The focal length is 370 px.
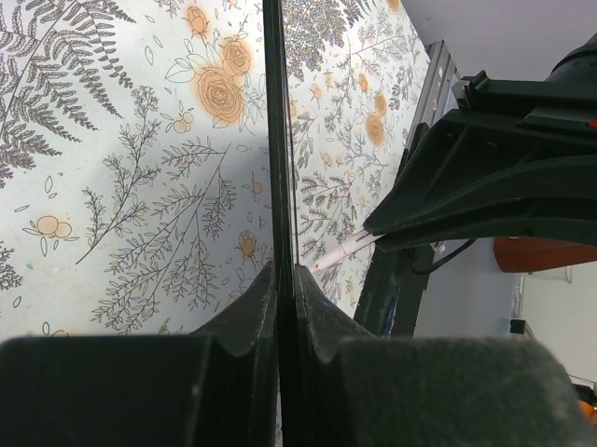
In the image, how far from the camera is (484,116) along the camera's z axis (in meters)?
0.19

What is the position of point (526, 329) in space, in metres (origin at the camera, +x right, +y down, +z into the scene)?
(0.480, 0.208, 0.737)

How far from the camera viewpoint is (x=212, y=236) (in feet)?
0.86

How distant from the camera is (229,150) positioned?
0.28 meters

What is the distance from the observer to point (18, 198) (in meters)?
0.18

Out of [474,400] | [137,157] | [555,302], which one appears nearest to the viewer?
[474,400]

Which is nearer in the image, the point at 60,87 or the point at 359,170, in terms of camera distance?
the point at 60,87

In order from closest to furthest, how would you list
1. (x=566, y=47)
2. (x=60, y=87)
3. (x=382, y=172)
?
1. (x=60, y=87)
2. (x=382, y=172)
3. (x=566, y=47)

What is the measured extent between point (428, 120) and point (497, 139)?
0.40 metres

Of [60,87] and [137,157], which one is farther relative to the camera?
[137,157]

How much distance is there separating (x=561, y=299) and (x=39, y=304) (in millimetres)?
909

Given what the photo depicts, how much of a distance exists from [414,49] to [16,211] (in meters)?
0.54

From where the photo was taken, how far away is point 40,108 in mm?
194

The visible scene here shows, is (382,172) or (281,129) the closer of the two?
(281,129)

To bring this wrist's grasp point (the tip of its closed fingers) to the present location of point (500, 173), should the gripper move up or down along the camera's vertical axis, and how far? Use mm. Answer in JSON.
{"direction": "up", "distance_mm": 43}

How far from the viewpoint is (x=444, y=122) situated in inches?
8.17

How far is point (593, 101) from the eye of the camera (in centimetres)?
15.1

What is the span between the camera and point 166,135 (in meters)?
0.24

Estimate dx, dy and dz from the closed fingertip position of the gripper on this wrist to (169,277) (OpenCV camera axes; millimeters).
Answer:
(-78, 15, 87)

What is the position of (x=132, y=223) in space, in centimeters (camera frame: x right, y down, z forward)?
(-9.7, -0.2, 22.3)

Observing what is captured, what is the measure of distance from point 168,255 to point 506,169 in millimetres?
197

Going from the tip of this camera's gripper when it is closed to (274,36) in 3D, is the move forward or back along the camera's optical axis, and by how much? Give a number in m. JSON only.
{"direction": "back", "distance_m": 0.035}

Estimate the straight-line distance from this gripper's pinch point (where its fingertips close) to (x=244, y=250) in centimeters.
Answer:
13.7

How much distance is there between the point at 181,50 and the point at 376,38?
0.29 meters

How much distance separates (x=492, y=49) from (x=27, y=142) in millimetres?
664

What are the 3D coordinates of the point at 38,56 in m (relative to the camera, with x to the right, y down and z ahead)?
(-0.137, -0.092, 0.195)

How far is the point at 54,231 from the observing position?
193mm
